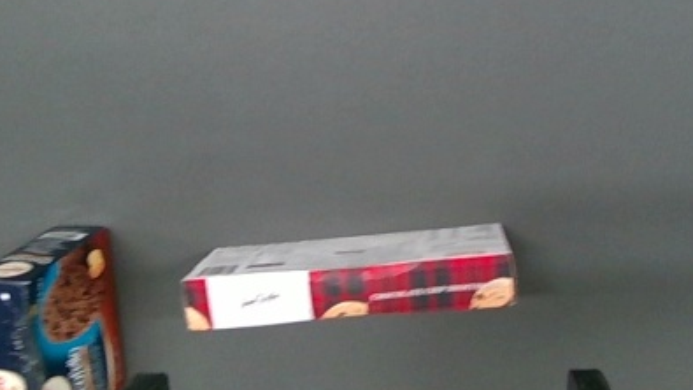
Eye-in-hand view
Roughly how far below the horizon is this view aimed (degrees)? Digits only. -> 74
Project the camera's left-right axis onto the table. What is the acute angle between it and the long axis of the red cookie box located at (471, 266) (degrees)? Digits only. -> 6
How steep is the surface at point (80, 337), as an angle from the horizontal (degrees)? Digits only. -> 85
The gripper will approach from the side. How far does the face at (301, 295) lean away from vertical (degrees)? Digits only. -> 87
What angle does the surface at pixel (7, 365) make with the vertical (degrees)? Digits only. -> 87
